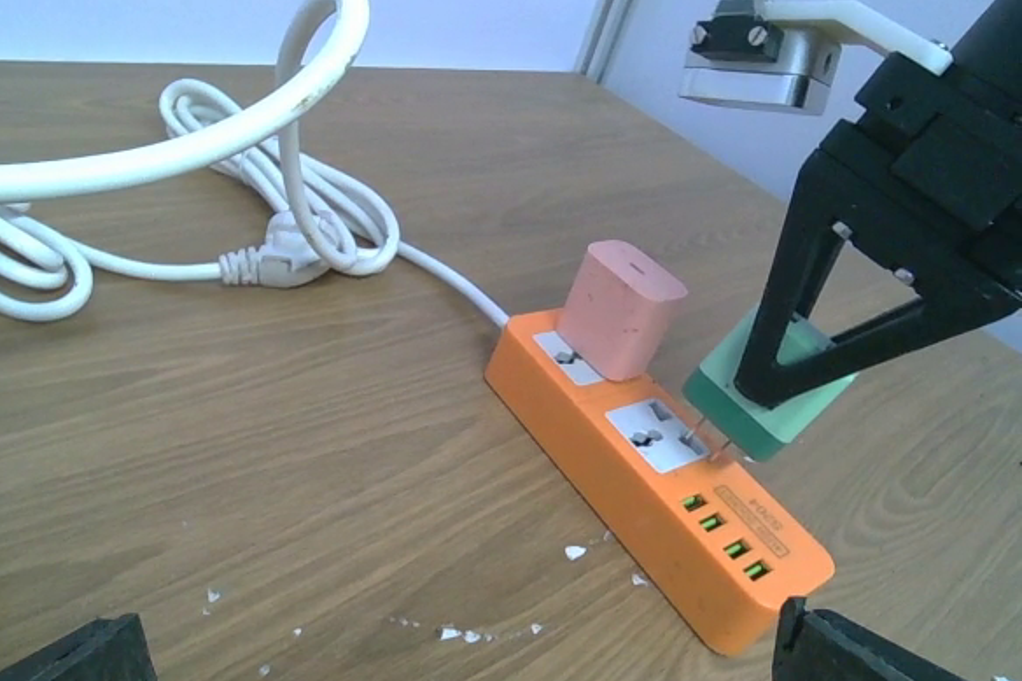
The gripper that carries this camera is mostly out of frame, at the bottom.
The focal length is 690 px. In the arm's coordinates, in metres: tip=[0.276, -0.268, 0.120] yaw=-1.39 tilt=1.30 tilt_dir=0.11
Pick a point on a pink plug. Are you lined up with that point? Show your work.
Pink plug: pixel (620, 310)
Spot straight below the gripper: below the image
Gap right in the image ≈ 0.076 m
Gap up in the image ≈ 0.182 m
Image right, in the arm's axes = (cos(yaw), sin(yaw)) = (cos(-1.39), sin(-1.39)) = (0.180, -0.984)
Image up, in the arm's axes = (-sin(yaw), cos(yaw)) = (0.984, 0.180)
Move = gap right × image right + gap up × image up = 0.076 × (0.180, -0.984) + 0.182 × (0.984, 0.180) = (0.193, -0.042) m
Goal = tip + move = (0.276, -0.268) + (0.193, -0.042) = (0.469, -0.310) m
Distance to move = √(0.193² + (-0.042)²) = 0.198 m
Lined up (within 0.02 m)? 0.198 ≥ 0.02, so no
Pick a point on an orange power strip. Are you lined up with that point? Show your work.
Orange power strip: pixel (653, 468)
Spot straight below the gripper: below the image
Gap right in the image ≈ 0.094 m
Gap up in the image ≈ 0.130 m
Image right, in the arm's axes = (cos(yaw), sin(yaw)) = (cos(-1.39), sin(-1.39)) = (0.180, -0.984)
Image up, in the arm's axes = (-sin(yaw), cos(yaw)) = (0.984, 0.180)
Move = gap right × image right + gap up × image up = 0.094 × (0.180, -0.984) + 0.130 × (0.984, 0.180) = (0.145, -0.069) m
Goal = tip + move = (0.276, -0.268) + (0.145, -0.069) = (0.421, -0.337) m
Distance to move = √(0.145² + (-0.069)²) = 0.161 m
Lined up (within 0.02 m)? 0.161 ≥ 0.02, so no
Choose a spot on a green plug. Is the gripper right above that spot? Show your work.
Green plug: pixel (763, 428)
Spot straight below the gripper: below the image
Gap right in the image ≈ 0.121 m
Gap up in the image ≈ 0.128 m
Image right, in the arm's axes = (cos(yaw), sin(yaw)) = (cos(-1.39), sin(-1.39)) = (0.180, -0.984)
Image up, in the arm's axes = (-sin(yaw), cos(yaw)) = (0.984, 0.180)
Move = gap right × image right + gap up × image up = 0.121 × (0.180, -0.984) + 0.128 × (0.984, 0.180) = (0.148, -0.096) m
Goal = tip + move = (0.276, -0.268) + (0.148, -0.096) = (0.424, -0.364) m
Distance to move = √(0.148² + (-0.096)²) = 0.176 m
Lined up (within 0.02 m)? 0.176 ≥ 0.02, so no
